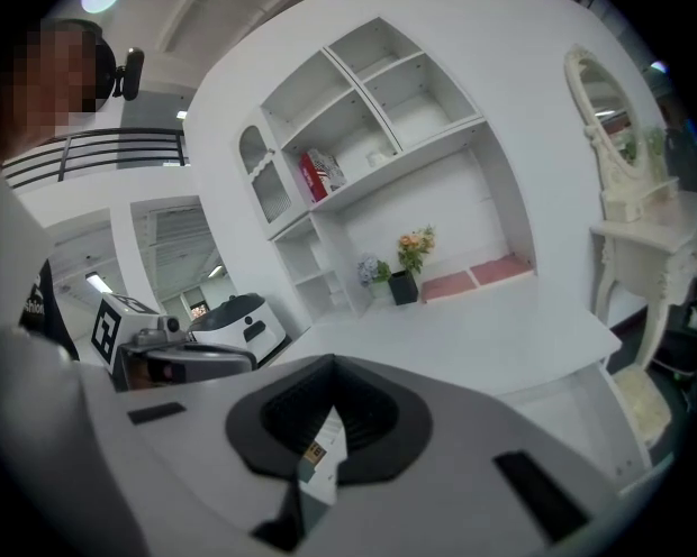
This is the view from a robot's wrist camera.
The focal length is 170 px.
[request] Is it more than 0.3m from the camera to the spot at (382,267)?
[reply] Yep.
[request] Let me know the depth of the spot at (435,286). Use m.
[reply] 0.677m.
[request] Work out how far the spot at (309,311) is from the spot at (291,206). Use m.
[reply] 0.526m.
